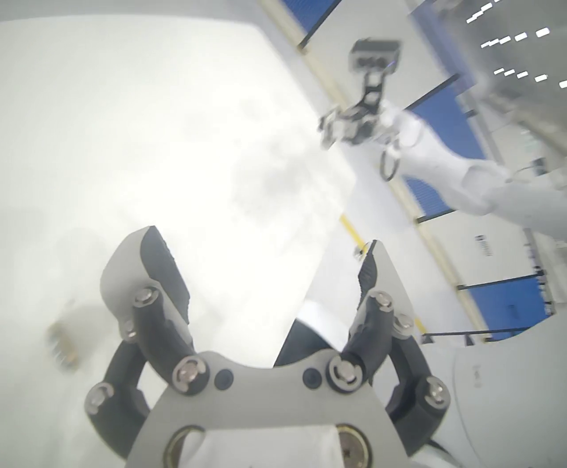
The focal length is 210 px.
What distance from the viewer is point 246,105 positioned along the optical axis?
1.538 feet

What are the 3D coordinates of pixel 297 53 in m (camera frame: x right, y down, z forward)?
(0.281, -2.349, 2.656)

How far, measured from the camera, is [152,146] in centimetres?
30.0

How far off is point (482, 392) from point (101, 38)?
2.734 feet

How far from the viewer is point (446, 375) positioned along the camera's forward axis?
0.378 metres

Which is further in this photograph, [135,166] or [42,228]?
[135,166]

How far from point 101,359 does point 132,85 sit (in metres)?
0.368

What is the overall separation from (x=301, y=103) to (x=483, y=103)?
128.25 inches

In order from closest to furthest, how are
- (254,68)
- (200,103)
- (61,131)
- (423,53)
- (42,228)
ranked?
(42,228) < (61,131) < (200,103) < (254,68) < (423,53)

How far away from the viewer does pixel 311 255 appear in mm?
457

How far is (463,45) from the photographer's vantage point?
215.9 cm

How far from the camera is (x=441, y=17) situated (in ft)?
6.888

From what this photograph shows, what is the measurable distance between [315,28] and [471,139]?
2305 millimetres

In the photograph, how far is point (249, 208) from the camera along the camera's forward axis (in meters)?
0.382

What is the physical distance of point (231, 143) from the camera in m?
0.404

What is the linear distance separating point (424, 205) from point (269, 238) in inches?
137.56

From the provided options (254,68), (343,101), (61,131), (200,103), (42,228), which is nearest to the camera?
(42,228)

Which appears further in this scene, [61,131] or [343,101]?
[343,101]

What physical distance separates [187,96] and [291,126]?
292mm

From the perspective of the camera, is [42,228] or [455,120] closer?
[42,228]

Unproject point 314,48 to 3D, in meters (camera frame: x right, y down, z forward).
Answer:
(0.497, -2.351, 2.569)

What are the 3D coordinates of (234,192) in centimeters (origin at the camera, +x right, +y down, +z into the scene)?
(-7.1, -7.2, 37.1)

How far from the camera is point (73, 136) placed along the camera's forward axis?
237 mm
